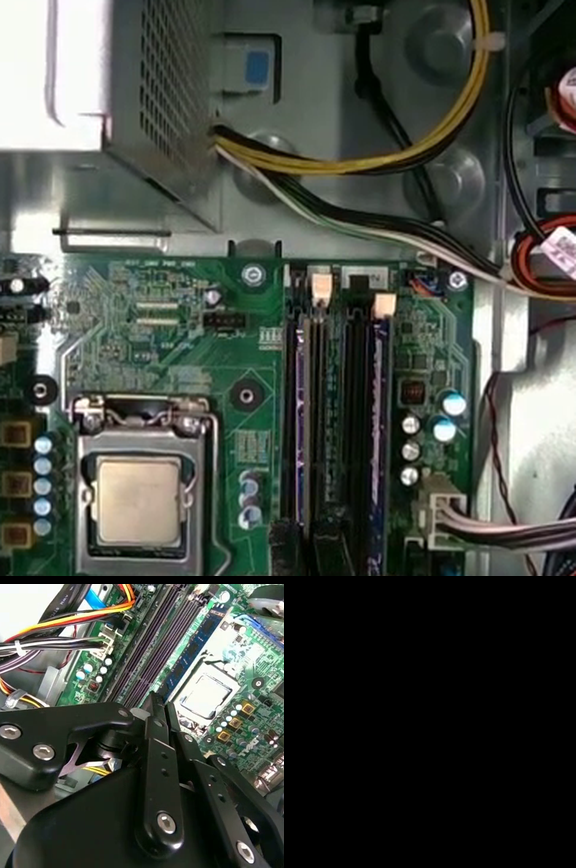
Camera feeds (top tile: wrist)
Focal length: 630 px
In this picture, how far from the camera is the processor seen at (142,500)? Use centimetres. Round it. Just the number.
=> 22
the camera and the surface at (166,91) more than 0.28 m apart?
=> no
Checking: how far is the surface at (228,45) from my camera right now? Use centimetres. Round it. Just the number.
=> 24
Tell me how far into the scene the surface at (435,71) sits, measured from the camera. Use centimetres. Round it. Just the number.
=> 24
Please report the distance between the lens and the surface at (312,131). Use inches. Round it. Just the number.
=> 9
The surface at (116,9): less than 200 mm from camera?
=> yes
